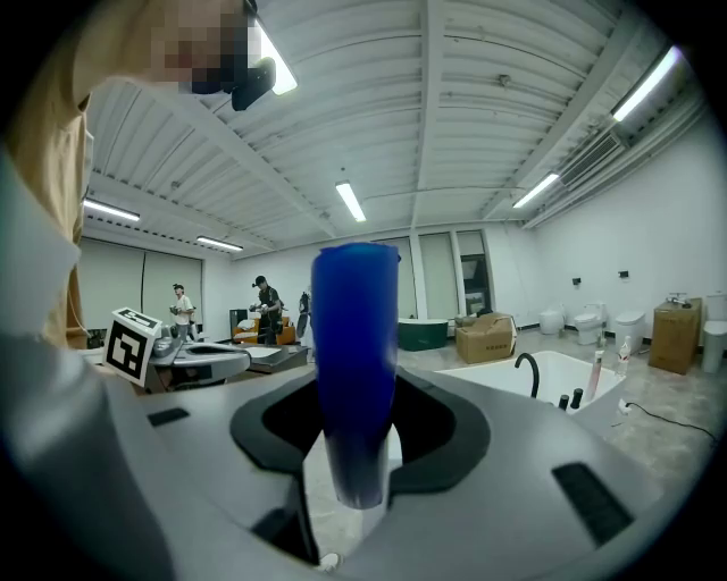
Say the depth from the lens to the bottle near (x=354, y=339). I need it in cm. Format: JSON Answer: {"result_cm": 6.5}
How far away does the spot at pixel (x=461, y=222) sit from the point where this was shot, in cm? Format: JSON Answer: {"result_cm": 364.8}
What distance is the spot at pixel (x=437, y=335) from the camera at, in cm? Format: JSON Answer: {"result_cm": 312.1}
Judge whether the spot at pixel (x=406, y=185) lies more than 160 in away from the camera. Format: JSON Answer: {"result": false}
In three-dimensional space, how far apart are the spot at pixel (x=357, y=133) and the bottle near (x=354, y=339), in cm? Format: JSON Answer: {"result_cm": 217.1}
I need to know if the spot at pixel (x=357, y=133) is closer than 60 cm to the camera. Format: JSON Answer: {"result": false}
